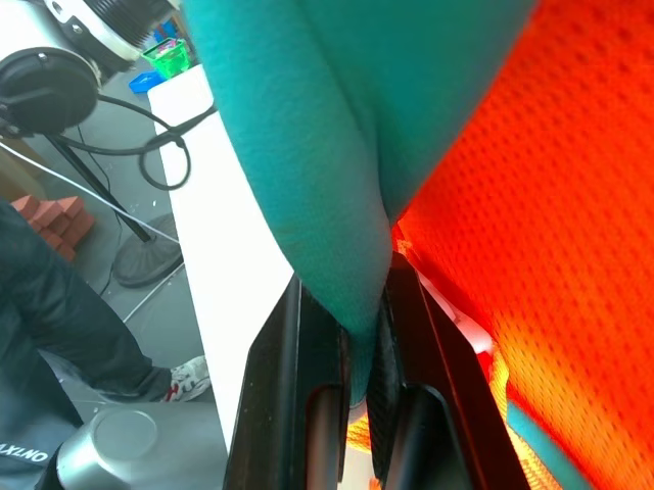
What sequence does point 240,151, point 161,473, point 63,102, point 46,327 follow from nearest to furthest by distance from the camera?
point 240,151 → point 63,102 → point 161,473 → point 46,327

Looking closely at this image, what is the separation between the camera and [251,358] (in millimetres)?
60

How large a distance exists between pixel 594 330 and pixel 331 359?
0.272 ft

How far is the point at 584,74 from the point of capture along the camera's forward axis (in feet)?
0.235

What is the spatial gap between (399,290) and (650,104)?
5.0 centimetres

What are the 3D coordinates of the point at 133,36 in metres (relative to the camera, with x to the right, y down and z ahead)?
(-0.117, -0.130, 0.248)

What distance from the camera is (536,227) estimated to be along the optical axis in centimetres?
10.1

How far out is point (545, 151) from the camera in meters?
0.082

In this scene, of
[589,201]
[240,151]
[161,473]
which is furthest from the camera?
[161,473]

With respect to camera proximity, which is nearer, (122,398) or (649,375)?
(649,375)

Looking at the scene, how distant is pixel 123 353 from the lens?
86.2cm

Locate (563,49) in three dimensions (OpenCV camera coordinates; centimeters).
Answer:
(4.2, -3.4, 6.8)

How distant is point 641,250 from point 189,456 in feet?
1.356

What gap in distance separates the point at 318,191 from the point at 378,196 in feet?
0.039

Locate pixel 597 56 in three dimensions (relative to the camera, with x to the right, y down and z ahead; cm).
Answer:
(4.6, -3.1, 6.6)

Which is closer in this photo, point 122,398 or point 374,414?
point 374,414

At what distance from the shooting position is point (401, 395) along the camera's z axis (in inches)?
2.27

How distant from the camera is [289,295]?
67 millimetres

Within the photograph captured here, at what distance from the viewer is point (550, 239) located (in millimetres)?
100

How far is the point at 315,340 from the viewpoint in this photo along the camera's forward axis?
0.060m

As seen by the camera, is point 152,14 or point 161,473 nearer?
point 152,14
